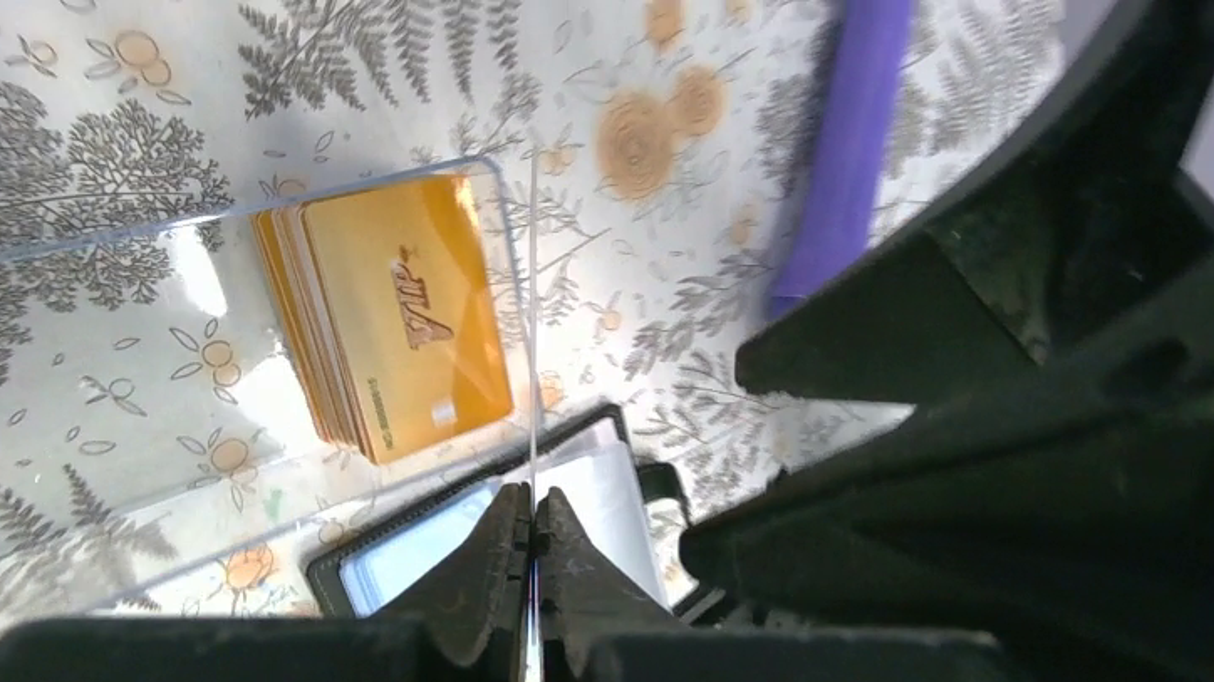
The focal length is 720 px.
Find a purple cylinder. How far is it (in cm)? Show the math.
Location: (832, 238)
Opposite edges: (815, 152), (880, 169)
Apparent size = √((880 − 815)² + (169 − 152)²) = 67 px
Actual size ≈ 3.2 cm
Depth = focal length × actual size / apparent size = 720 × 3.2 / 67 = 34.4 cm
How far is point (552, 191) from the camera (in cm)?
30.5
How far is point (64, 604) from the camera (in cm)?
24.0
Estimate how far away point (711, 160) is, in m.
0.347
